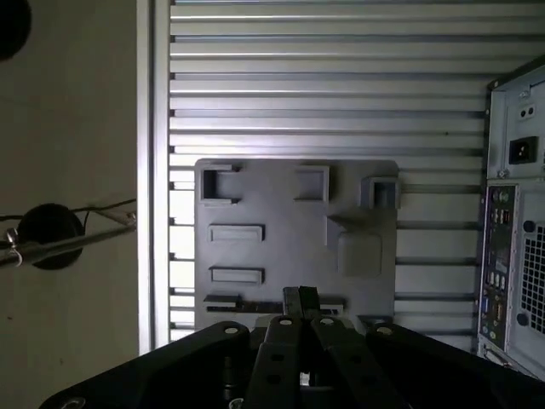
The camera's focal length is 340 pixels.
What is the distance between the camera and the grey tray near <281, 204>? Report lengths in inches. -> Roughly 14.2 in.
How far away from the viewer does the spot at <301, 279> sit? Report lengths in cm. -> Roughly 36.3 cm.
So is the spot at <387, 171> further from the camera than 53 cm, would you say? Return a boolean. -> False
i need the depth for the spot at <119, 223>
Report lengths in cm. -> Roughly 115.4 cm.
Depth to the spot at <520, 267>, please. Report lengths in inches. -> Roughly 11.6 in.
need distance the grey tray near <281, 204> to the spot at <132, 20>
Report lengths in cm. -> Roughly 108.5 cm.
